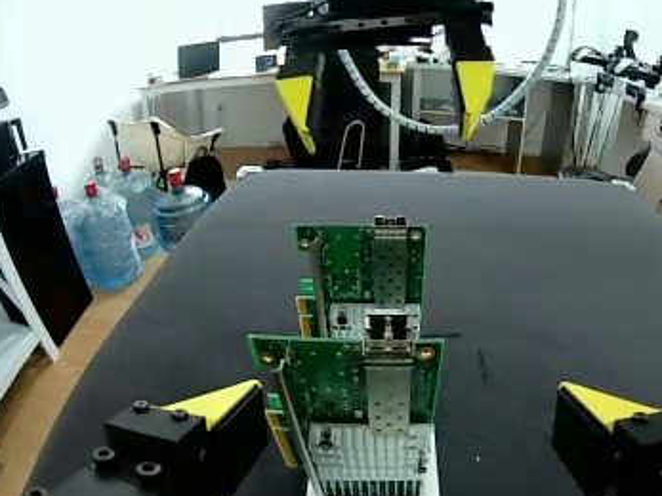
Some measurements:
How far does the camera sit from the spot at (222, 92)?
The camera is 3.03 m from the spot at (222, 92).

Can you tell how far the spot at (186, 100) is from the camera?
The depth is 3.02 m.

What's the depth of the spot at (531, 67) in this frame?
Estimated at 2.13 m.

If you measured straight from the spot at (186, 100) to the spot at (502, 25) with a ruler, what would you get?
roughly 2.52 m

What distance separates the spot at (659, 100) from the camera?
1.45 m.

Is distance camera to the spot at (363, 453) smaller than 0.2 m?
yep

What's the distance between the spot at (531, 67) and the spot at (659, 100)?
0.89 m

